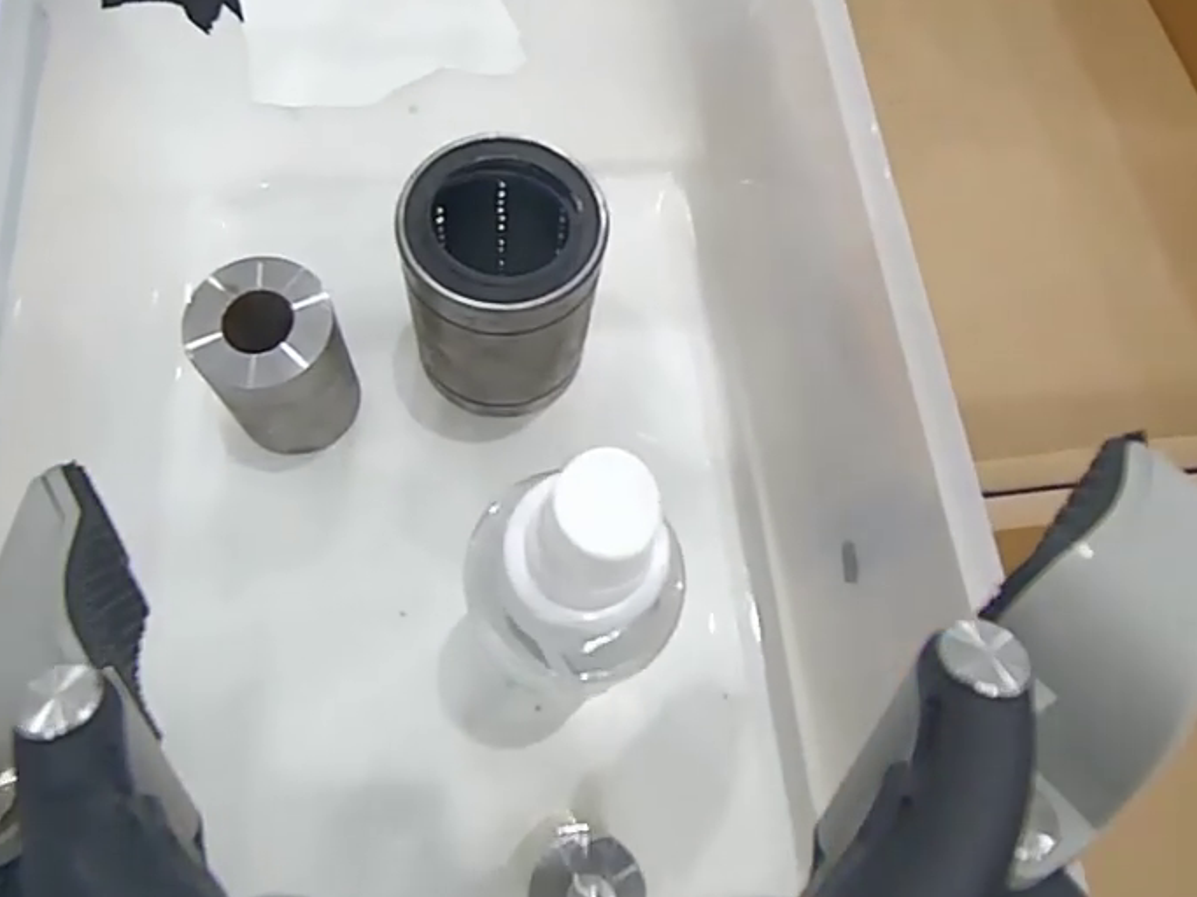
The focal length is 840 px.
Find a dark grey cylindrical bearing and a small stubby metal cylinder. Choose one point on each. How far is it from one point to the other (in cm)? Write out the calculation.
Dark grey cylindrical bearing: pixel (505, 230), depth ≈ 22.3 cm
Small stubby metal cylinder: pixel (263, 339), depth ≈ 22.1 cm
Difference in the image plane ≈ 7.0 cm
Depth difference = 22.3 - 22.1 = 0.2 cm
Straight-line distance = sqrt(difference in the image plane^2 + depth difference^2) = sqrt(7.0^2 + 0.2^2) = 7.0 cm
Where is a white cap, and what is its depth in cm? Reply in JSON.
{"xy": [598, 531], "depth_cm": 10.7}
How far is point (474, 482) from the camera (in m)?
0.251
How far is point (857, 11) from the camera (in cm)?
32.3
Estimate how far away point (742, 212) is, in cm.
25.8
